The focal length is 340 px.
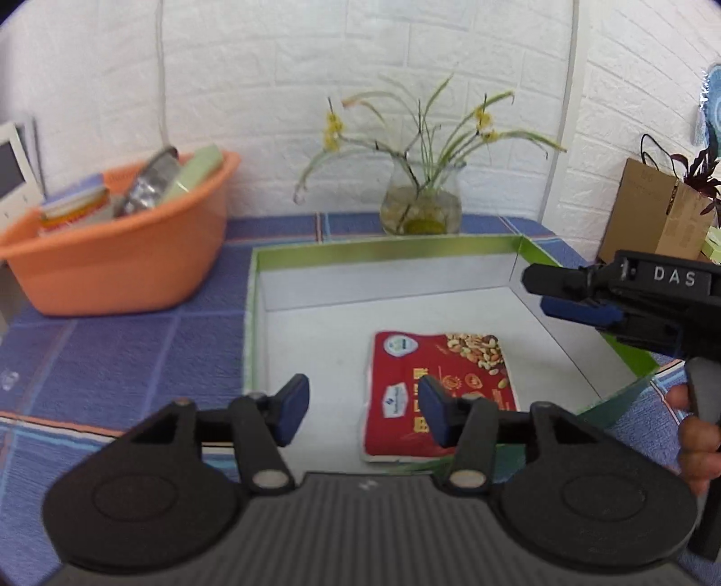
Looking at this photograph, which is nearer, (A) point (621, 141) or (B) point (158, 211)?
(B) point (158, 211)

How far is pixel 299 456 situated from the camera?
200 millimetres

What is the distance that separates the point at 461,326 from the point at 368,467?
16.7 centimetres

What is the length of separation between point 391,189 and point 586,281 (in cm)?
30.6

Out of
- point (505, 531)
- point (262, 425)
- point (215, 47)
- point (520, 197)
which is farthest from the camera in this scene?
point (520, 197)

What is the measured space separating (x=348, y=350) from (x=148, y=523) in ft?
0.799

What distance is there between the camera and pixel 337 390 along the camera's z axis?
247mm

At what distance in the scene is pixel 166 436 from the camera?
0.076 meters

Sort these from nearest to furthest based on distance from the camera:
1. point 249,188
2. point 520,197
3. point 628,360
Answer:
point 628,360 → point 249,188 → point 520,197

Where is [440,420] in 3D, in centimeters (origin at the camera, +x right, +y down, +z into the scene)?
(2.3, 4.0, 10.5)

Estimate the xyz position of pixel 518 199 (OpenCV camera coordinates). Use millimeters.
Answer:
(269, -185, 558)

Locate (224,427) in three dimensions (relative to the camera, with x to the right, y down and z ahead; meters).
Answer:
(-0.042, 0.037, 0.085)

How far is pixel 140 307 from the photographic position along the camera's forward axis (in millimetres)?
288

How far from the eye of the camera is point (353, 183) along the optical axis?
0.503 metres

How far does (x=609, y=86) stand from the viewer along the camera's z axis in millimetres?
423

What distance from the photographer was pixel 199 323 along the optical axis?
29.6 centimetres

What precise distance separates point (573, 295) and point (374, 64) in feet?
1.383

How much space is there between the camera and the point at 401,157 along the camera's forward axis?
1.245 feet

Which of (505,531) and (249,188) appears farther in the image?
(249,188)

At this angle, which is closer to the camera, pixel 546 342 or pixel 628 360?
pixel 628 360

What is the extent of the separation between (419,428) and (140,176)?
0.319m

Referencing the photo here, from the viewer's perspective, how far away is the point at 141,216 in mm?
216

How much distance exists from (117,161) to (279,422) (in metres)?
0.554
